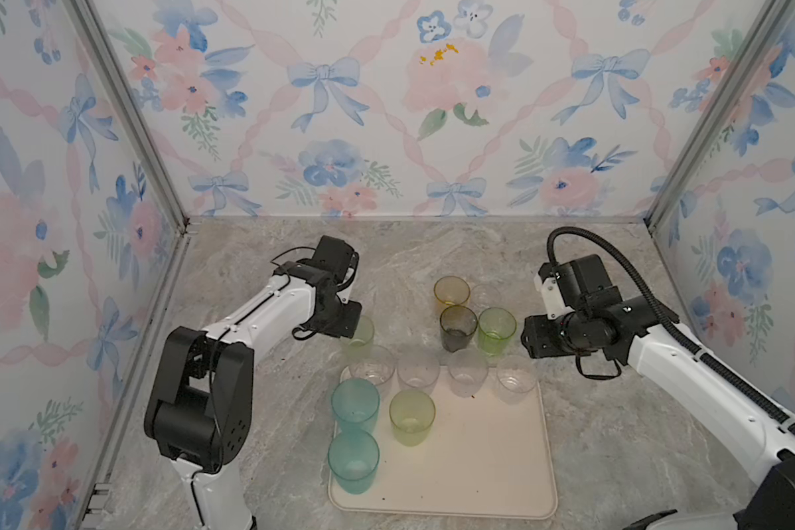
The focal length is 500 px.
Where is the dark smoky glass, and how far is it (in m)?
(458, 323), 1.008 m
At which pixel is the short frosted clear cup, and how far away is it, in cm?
(468, 371), 97.1 cm
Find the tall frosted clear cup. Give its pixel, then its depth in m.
(419, 366), 0.936 m
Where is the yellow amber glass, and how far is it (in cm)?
(451, 290), 102.5 cm
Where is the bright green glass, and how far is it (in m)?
(493, 327), 1.044 m
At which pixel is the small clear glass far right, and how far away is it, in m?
(515, 376), 0.947 m
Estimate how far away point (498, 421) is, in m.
0.915
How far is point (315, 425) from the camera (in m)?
0.909
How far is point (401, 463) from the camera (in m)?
0.865
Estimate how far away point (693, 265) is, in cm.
113.2
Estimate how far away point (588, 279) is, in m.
0.661
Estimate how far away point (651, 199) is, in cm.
125.5
